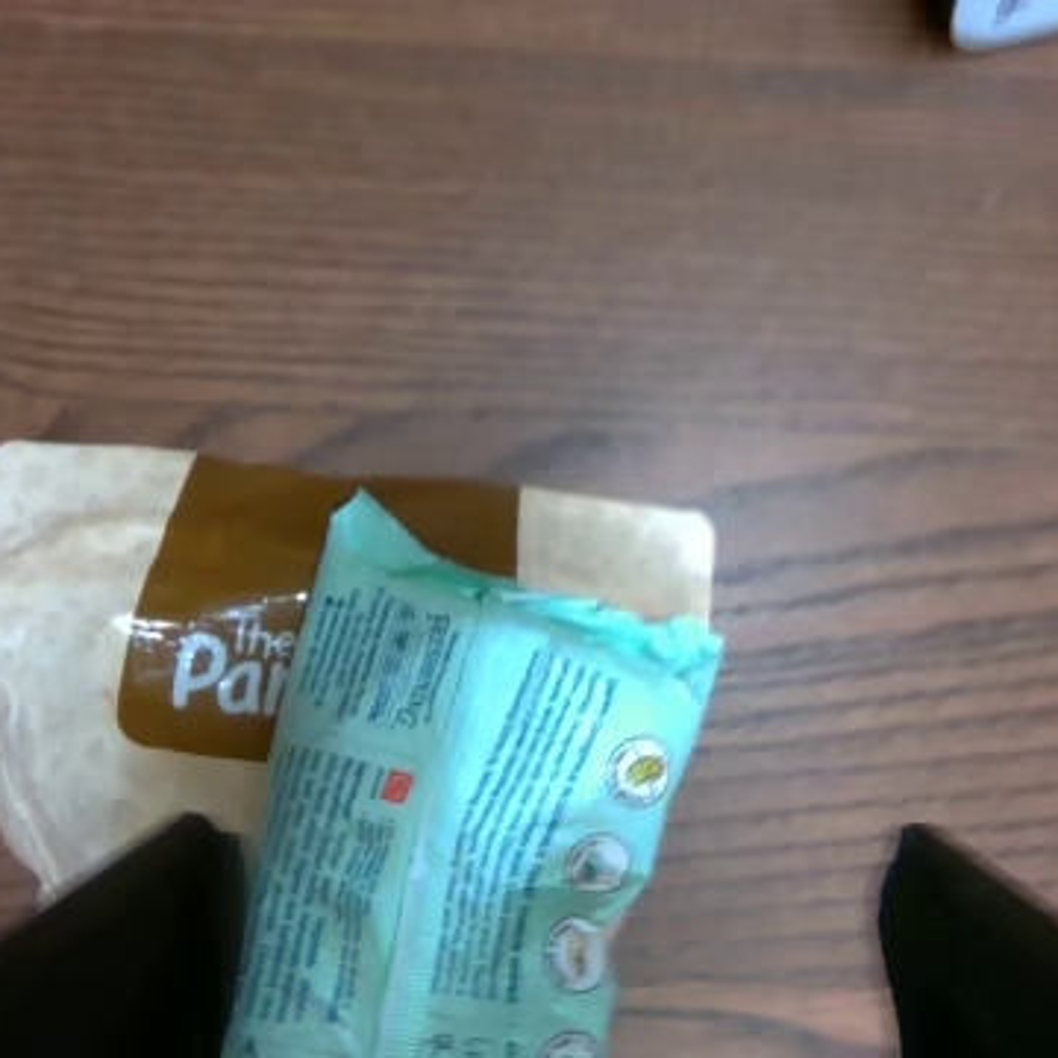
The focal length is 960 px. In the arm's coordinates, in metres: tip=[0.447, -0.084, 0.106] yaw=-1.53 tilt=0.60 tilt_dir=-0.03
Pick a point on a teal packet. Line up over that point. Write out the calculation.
Teal packet: at (495, 715)
Going straight down, the gripper lands at: (527, 791)
Gap right in the picture ≈ -0.006 m
Gap up in the picture ≈ 0.012 m
Picture right, in the arm's axes = (cos(yaw), sin(yaw)) = (cos(-1.53), sin(-1.53)) = (0.041, -0.999)
Picture up, in the arm's axes = (-sin(yaw), cos(yaw)) = (0.999, 0.041)
Move = gap right × picture right + gap up × picture up = -0.006 × (0.041, -0.999) + 0.012 × (0.999, 0.041) = (0.012, 0.006) m
Target = tip + move = (0.447, -0.084) + (0.012, 0.006) = (0.459, -0.078) m
Distance to move = √(0.012² + 0.006²) = 0.013 m
Lined up before moving (within 0.02 m)? 0.013 < 0.02, so yes
